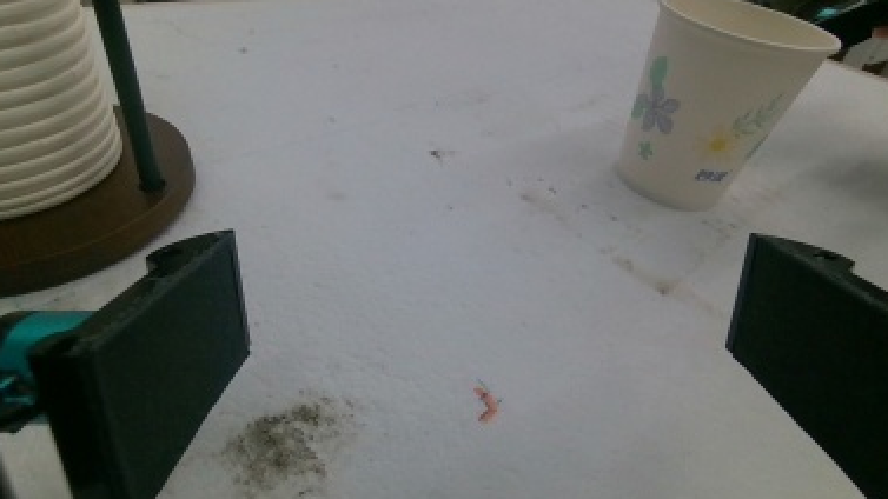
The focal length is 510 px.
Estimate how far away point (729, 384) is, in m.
0.160
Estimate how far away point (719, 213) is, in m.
0.244
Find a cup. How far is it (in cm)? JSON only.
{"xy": [721, 95], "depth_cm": 20.0}
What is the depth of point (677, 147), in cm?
22.2
